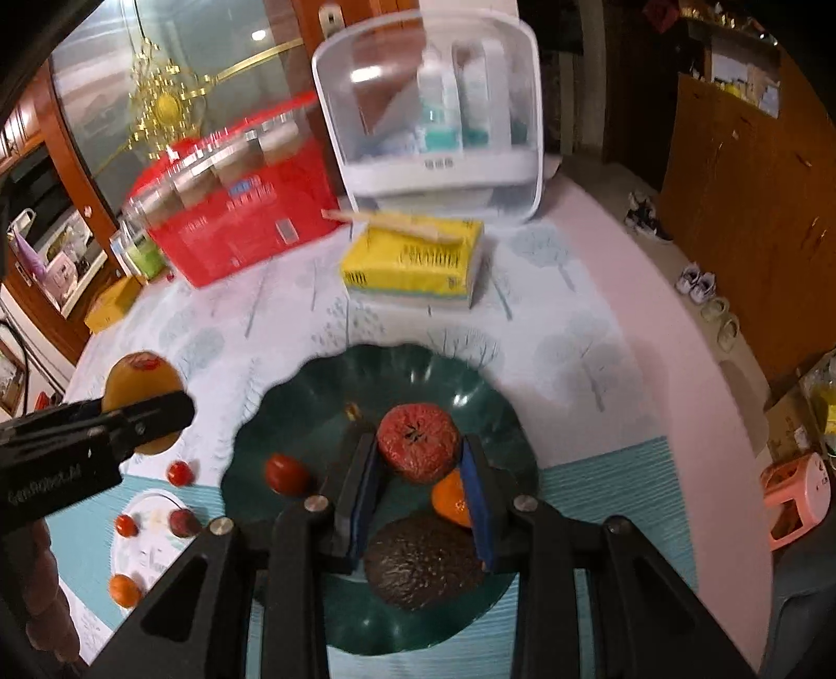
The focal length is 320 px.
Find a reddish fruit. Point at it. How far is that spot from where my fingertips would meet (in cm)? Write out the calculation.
Where the fingertips would meet: pixel (421, 447), depth ≈ 12.9 cm
Reddish fruit: pixel (418, 442), depth ≈ 10.8 cm
Ahead = object depth - fingertip depth = 10.8 - 12.9 = -2.1 cm
Right of the fingertips ≈ -0.1 cm
Down from the fingertips ≈ -0.8 cm
Total distance = sqrt(ahead^2 + right^2 + down^2) = sqrt((-2.1)^2 + (-0.1)^2 + (-0.8)^2) = 2.2 cm
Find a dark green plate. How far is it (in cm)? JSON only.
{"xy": [324, 397], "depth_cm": 26.1}
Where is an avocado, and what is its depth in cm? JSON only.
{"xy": [421, 567], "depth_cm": 13.7}
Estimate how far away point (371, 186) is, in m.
0.34
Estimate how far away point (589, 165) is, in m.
2.06
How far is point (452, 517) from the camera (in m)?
0.16
